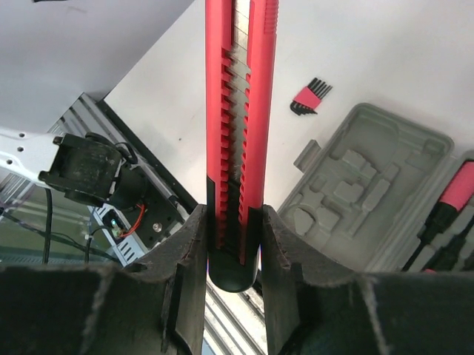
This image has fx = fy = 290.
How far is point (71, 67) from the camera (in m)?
0.59
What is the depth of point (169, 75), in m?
0.55
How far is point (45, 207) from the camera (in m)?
0.66
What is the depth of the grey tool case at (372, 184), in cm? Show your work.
Actual size ≈ 15.0 cm
Endpoints: (308, 143), (425, 219)
Size in pixels = √((425 - 308)² + (219 - 143)²) = 140 px
Distance from the camera = focal length · actual size / size in pixels = 290 · 15.0 / 140 = 31.1 cm
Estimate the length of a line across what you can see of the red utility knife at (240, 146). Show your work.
Actual size ≈ 2.3 cm
Endpoints: (207, 146), (266, 146)
Size in pixels = 266 - 207 = 59 px
